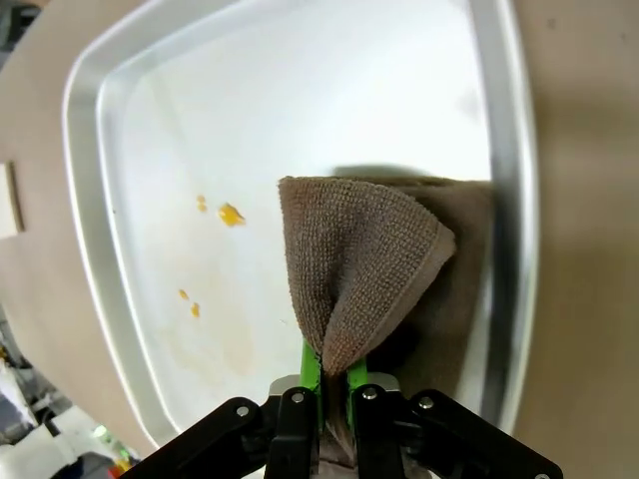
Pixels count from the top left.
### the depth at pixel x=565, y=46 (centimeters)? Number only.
10.3

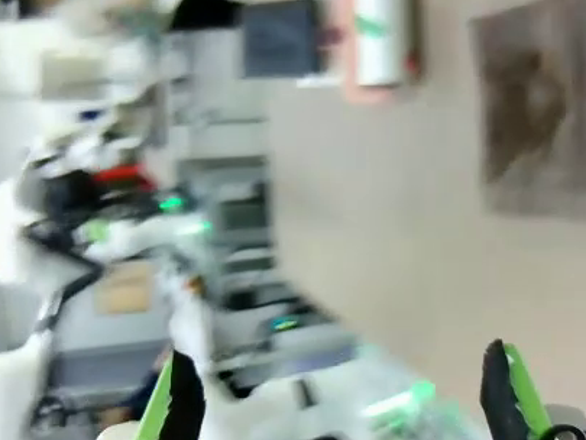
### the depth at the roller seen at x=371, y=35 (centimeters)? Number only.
48.6

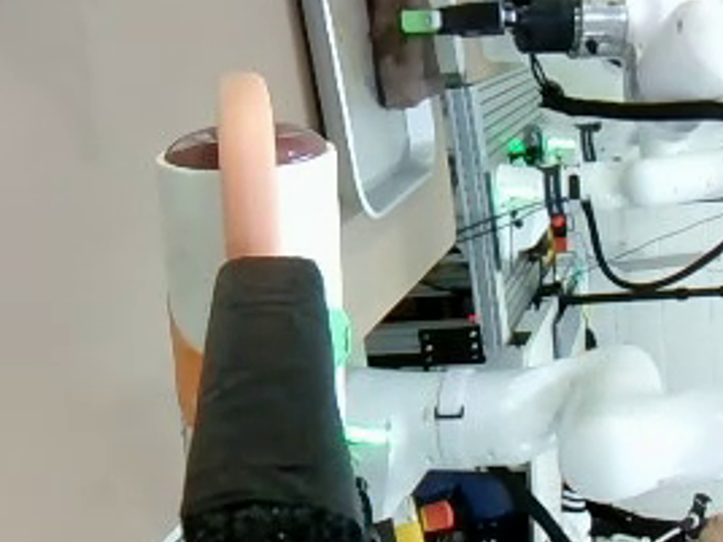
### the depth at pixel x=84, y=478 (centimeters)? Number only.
49.7

